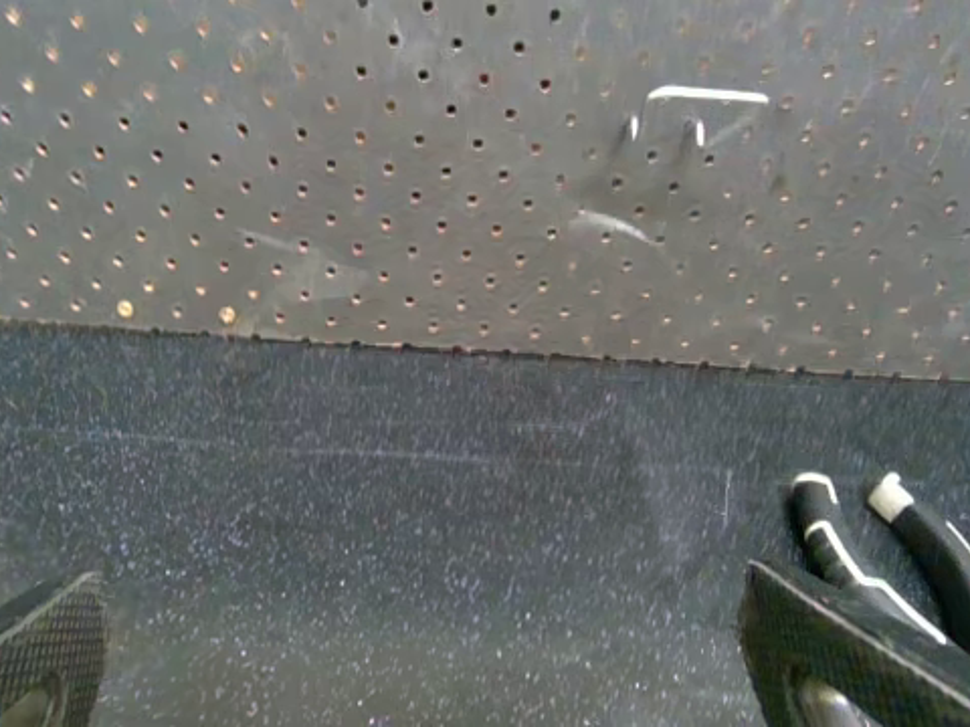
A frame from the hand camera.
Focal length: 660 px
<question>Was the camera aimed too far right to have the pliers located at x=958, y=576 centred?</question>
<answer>no</answer>
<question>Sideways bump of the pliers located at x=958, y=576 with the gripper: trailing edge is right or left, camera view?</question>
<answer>left</answer>
